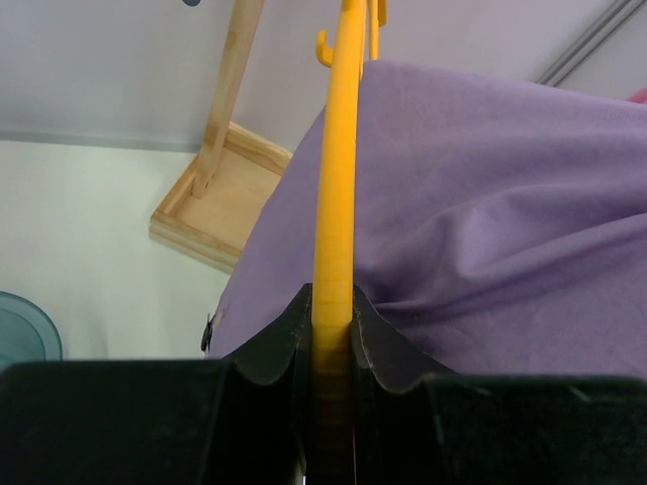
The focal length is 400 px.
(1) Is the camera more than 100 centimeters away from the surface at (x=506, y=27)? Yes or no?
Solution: no
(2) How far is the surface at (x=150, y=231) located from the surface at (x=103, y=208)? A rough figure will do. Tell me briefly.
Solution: About 8 centimeters.
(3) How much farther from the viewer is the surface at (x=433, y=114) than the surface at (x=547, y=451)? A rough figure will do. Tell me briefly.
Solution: Something like 16 centimeters.
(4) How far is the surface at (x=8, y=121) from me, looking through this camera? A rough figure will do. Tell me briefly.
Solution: I'd estimate 55 centimeters.
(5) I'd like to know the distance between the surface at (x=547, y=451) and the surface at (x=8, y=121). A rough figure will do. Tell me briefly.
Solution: I get 72 centimeters.
